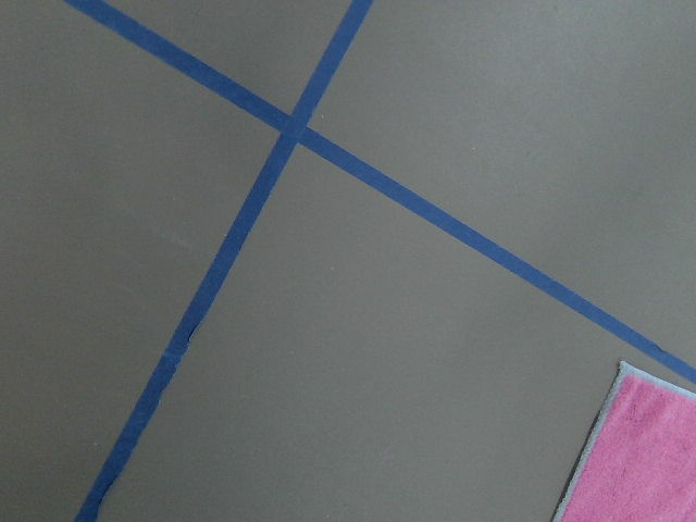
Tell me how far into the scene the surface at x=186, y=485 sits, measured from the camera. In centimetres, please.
Depth: 27.9 cm.

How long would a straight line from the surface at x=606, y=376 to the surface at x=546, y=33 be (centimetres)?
About 23.5 cm apart.

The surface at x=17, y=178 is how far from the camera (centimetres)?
It's about 24.0 cm away.

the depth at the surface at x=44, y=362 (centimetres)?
Maybe 25.2 cm.

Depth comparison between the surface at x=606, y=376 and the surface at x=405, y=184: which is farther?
It's the surface at x=606, y=376.

